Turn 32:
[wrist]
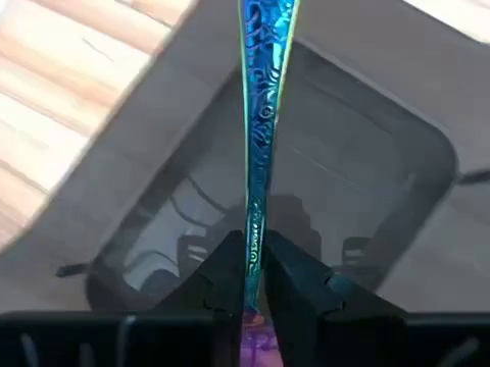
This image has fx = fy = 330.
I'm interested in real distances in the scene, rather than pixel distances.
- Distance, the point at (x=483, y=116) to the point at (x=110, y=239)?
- around 0.198 metres
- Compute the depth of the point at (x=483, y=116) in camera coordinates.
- around 0.165 metres
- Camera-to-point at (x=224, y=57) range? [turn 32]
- around 0.184 metres
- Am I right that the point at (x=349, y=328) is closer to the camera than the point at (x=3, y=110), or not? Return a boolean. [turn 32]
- true
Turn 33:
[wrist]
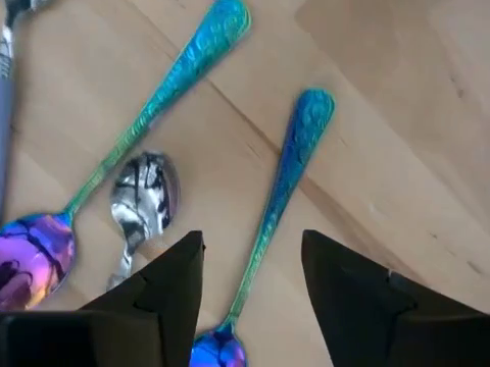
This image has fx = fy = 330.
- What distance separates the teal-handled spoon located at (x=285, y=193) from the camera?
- around 0.178 metres
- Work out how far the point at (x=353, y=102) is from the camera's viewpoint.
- around 0.170 metres
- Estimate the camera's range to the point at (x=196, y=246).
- around 0.090 metres
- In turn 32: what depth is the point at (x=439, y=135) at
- around 0.170 metres
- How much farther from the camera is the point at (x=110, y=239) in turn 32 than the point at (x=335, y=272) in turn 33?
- 0.091 metres
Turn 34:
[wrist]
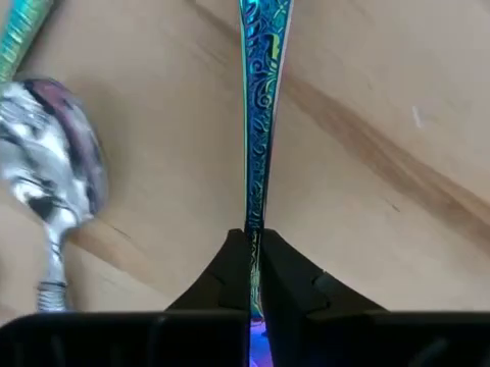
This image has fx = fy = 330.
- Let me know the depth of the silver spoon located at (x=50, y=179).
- around 0.106 metres
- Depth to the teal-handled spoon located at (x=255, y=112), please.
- around 0.098 metres
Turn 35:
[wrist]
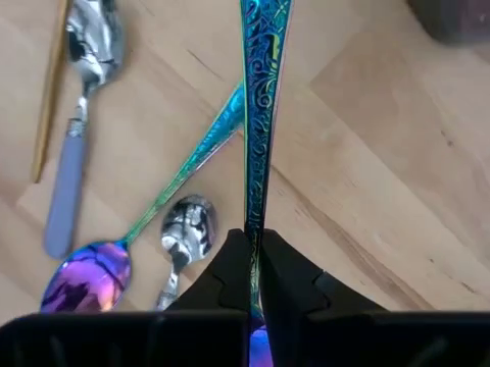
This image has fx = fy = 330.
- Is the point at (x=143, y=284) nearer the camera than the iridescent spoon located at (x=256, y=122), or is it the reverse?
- the iridescent spoon located at (x=256, y=122)
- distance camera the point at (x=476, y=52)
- around 0.195 metres
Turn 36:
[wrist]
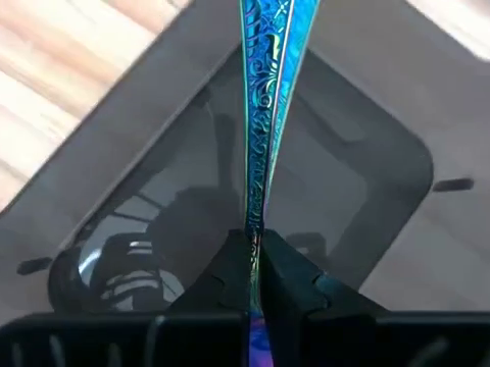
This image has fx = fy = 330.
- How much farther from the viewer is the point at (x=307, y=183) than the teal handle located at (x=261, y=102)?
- around 0.073 metres
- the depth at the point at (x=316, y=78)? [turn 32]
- around 0.176 metres
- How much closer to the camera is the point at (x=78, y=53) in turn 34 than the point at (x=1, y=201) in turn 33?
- 0.069 metres
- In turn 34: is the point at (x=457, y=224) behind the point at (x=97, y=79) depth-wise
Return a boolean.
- true
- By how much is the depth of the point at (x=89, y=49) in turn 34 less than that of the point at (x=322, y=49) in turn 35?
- 0.092 metres
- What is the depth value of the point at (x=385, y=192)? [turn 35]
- around 0.212 metres
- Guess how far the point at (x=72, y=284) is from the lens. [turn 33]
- around 0.187 metres
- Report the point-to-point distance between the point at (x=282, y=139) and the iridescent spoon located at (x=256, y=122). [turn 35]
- around 0.110 metres
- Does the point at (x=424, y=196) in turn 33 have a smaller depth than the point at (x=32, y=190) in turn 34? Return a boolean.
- false
